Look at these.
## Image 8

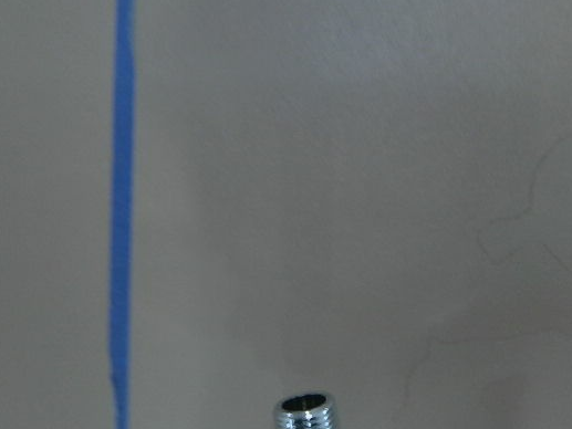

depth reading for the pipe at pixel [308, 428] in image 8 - 6.0 inches
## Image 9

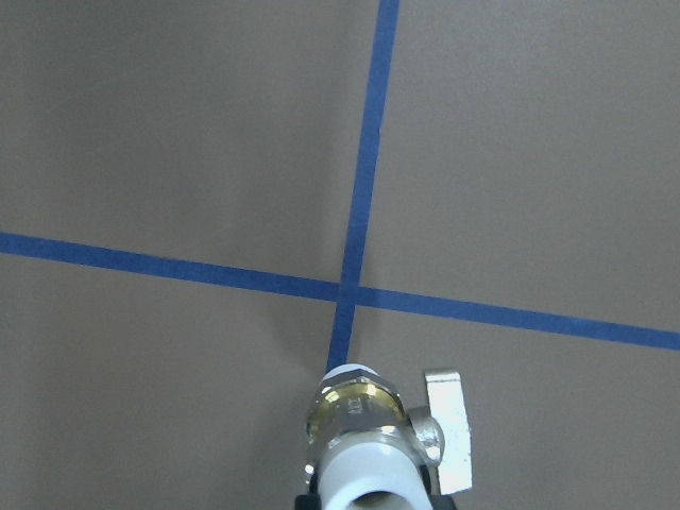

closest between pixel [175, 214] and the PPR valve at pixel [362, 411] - the PPR valve at pixel [362, 411]
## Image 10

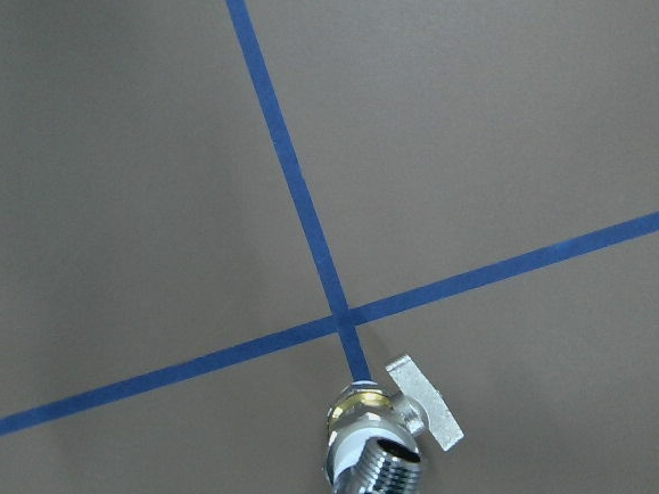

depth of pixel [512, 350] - 11.3 inches
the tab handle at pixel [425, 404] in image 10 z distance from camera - 9.5 inches
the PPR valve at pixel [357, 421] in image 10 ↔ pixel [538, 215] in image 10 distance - 5.9 inches
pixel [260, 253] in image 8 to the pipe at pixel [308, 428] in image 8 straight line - 3.6 inches
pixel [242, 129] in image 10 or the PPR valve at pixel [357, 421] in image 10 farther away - pixel [242, 129] in image 10
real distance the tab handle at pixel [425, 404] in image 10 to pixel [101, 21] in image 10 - 10.6 inches
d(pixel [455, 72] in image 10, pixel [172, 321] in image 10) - 8.2 inches
